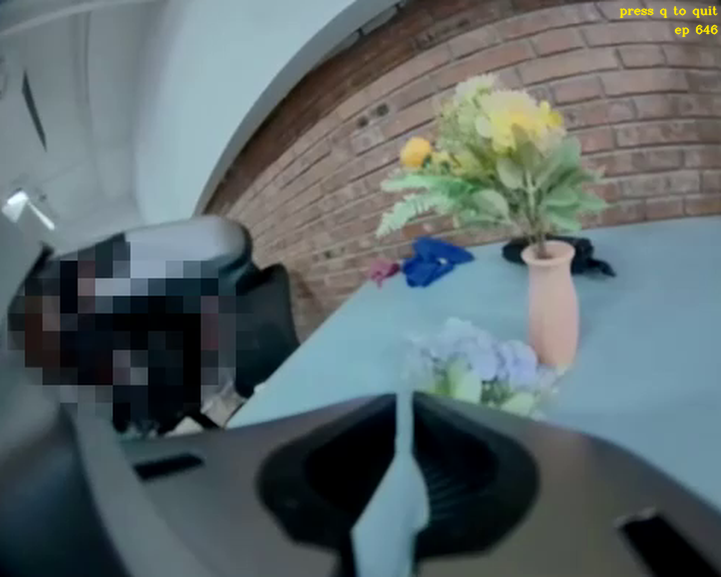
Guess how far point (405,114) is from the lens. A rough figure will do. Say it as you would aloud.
Four hundred sixty-eight millimetres
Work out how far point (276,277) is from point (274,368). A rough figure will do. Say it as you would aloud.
Four hundred twenty-three millimetres
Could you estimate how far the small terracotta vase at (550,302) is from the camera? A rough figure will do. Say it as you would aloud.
One hundred fifty-five millimetres
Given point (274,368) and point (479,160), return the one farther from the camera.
Point (274,368)
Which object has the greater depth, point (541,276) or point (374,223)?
Point (374,223)
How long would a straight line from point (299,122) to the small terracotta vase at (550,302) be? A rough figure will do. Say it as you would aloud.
Eight hundred sixty-four millimetres
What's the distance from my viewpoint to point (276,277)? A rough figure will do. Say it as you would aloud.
One thousand forty-eight millimetres
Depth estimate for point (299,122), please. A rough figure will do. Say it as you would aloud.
Six hundred fifty-four millimetres
